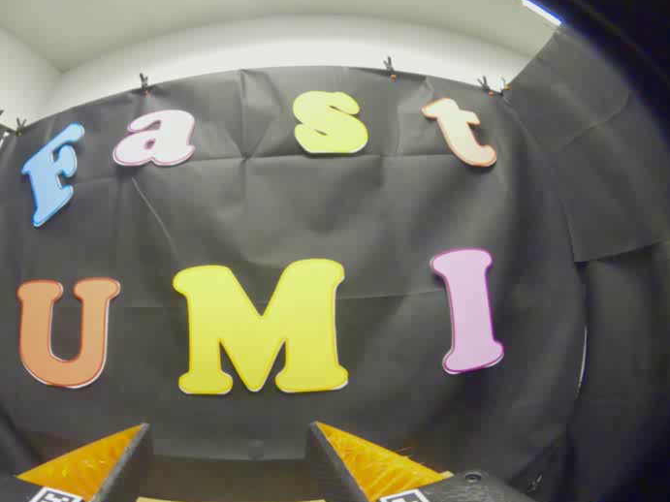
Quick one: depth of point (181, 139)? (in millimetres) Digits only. 682
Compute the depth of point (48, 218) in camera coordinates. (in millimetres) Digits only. 548
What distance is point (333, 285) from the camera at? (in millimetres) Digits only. 636
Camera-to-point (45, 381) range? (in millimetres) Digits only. 400
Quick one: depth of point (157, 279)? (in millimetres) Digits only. 570
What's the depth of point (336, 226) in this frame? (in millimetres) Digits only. 683
